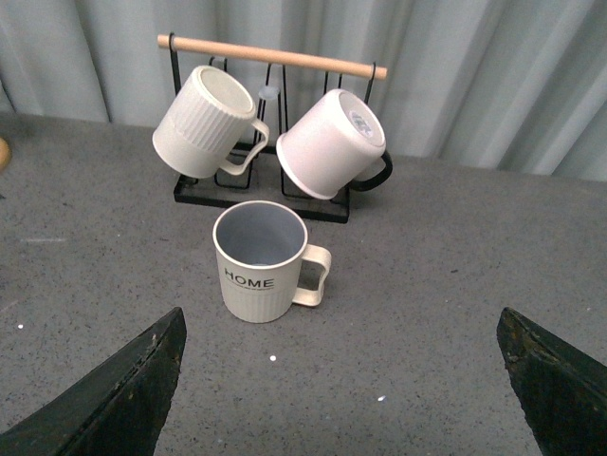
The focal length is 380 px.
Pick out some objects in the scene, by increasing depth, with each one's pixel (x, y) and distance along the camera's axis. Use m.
- white mug: [212, 109], 0.369 m
- white mug: [340, 136], 0.373 m
- white mug: [262, 246], 0.403 m
- black dish rack: [264, 179], 0.537 m

